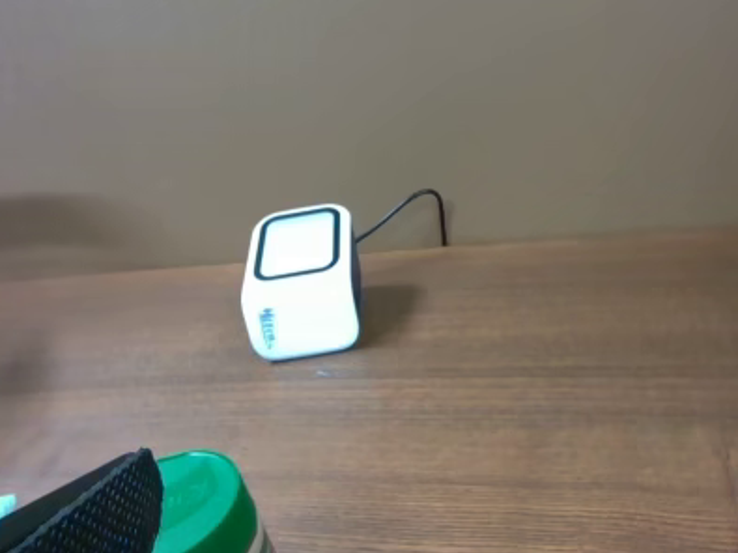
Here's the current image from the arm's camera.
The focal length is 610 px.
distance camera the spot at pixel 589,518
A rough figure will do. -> ~298 mm
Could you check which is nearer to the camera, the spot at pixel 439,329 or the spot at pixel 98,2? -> The spot at pixel 439,329
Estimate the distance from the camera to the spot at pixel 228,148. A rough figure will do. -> ~659 mm
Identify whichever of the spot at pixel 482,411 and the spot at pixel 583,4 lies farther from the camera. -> The spot at pixel 583,4
